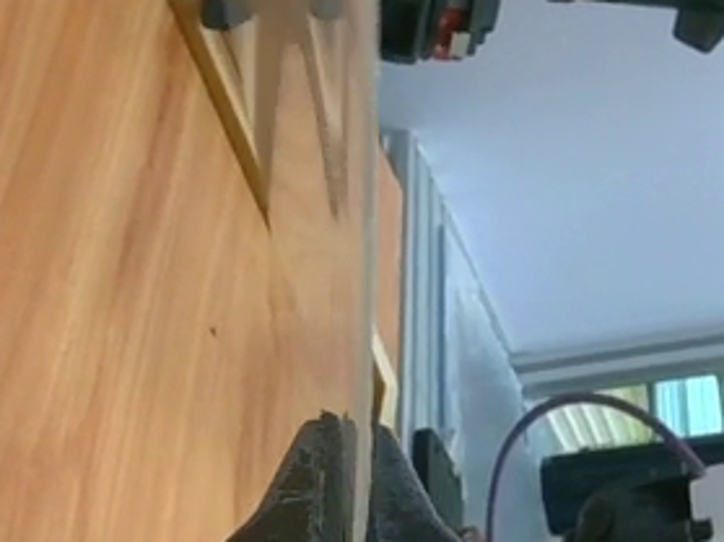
Along the viewing direction, how far away is the surface at (219,255)? No need to be exact.
Answer:
0.42 m
am i right that the surface at (631,488) is further from camera than the surface at (478,286)
Return a boolean.
Answer:
false
How far would I have to move to get from the surface at (567,457) to the surface at (387,73) in a straight line? No need to be exact.
Answer:
0.35 m
Tell me if the surface at (387,73) is farther away than the surface at (567,457). Return a boolean.
Answer:
false
The surface at (722,156) and the surface at (631,488): distance? No need to be exact.
Answer:
0.29 m
